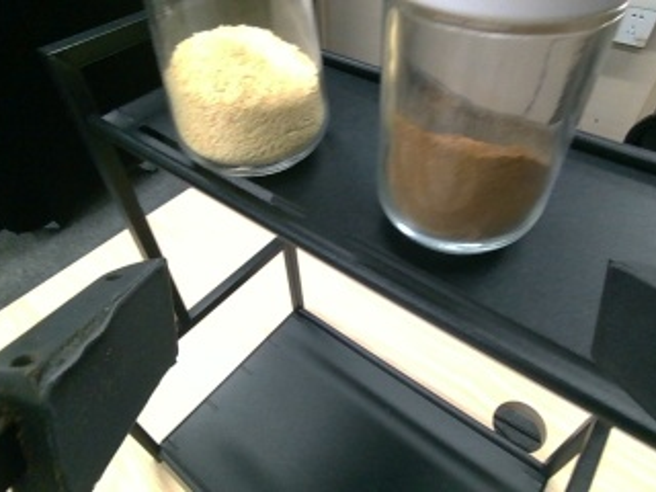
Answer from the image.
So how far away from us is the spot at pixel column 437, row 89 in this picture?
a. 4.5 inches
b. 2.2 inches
a
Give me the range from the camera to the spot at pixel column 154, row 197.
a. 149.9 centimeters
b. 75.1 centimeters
a
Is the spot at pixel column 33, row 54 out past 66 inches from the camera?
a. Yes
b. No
b
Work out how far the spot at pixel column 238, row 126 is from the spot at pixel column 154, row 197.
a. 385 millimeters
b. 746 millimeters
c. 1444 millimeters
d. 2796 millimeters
c
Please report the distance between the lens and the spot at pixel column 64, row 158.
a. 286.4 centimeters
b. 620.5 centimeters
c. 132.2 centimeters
c
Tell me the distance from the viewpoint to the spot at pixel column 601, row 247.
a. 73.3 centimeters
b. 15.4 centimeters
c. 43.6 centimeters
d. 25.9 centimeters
b
